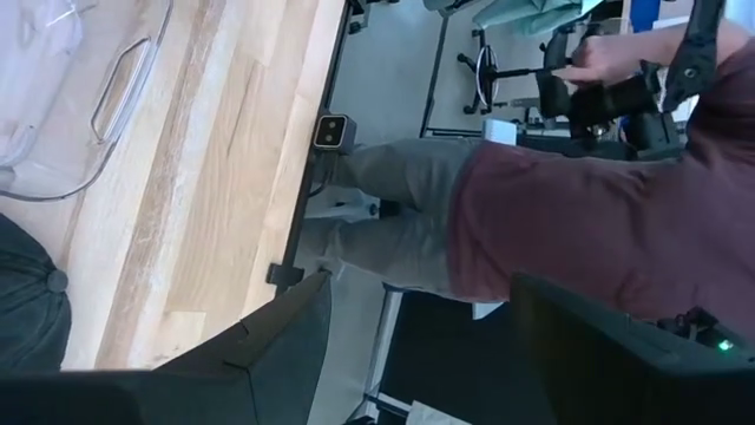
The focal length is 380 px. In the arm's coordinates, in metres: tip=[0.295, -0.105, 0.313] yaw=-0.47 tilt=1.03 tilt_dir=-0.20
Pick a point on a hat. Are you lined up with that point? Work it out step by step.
Hat: pixel (35, 307)
Where the gripper would land if lowered vertically: (26, 218)
Error right in the image ≈ -0.005 m, after correcting for the viewing angle (in raw pixels, the point is right of the landing spot)
Error up in the image ≈ -0.063 m
Image right, in the arm's axes = (cos(yaw), sin(yaw)) = (cos(-0.47), sin(-0.47)) = (0.892, -0.453)
Image up, in the arm's axes = (-sin(yaw), cos(yaw)) = (0.453, 0.892)
Move = error right × image right + error up × image up = -0.005 × (0.892, -0.453) + (-0.063) × (0.453, 0.892) = (-0.033, -0.054) m
Target = tip + move = (0.295, -0.105) + (-0.033, -0.054) = (0.262, -0.159) m
Length of the move = √((-0.033)² + (-0.054)²) = 0.063 m
Lined up (within 0.02 m)? 0.063 ≥ 0.02, so no
